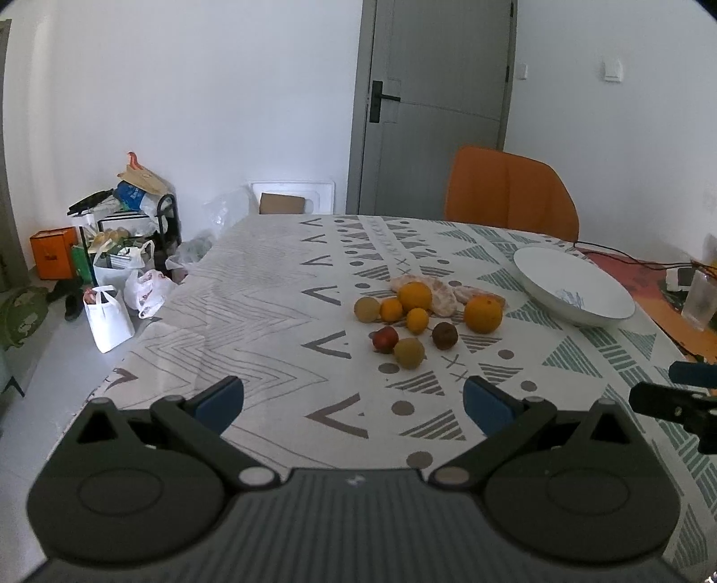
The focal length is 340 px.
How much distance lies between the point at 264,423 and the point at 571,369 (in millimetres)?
309

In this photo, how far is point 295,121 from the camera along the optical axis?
158.6 centimetres

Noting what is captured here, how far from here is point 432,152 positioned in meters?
1.72

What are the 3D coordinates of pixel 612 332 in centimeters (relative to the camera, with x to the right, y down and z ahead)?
(36.3, 4.7, 36.6)

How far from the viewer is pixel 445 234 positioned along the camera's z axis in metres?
0.59

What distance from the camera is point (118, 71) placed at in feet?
4.06

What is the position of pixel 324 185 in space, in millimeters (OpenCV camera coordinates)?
(-174, -632, 1764)

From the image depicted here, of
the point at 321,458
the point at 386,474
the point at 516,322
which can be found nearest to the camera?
the point at 386,474

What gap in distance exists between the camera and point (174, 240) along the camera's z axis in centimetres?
175.1

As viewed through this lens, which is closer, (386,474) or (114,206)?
(386,474)

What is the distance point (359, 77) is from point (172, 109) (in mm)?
1057

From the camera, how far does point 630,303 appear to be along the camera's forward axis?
368 mm

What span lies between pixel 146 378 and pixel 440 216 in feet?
6.22

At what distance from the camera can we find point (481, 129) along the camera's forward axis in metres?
1.66

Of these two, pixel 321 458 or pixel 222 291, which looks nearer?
pixel 321 458

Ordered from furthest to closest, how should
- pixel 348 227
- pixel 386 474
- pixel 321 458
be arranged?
1. pixel 348 227
2. pixel 321 458
3. pixel 386 474

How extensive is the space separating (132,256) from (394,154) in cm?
149.3

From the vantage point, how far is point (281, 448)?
21.0 centimetres

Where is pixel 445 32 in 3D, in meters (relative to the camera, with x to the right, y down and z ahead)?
(0.496, -1.472, 1.350)

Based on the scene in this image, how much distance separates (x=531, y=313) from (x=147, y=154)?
2.06 m

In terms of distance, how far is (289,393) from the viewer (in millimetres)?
255

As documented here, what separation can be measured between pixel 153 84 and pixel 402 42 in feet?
4.63

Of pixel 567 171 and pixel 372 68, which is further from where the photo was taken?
pixel 372 68
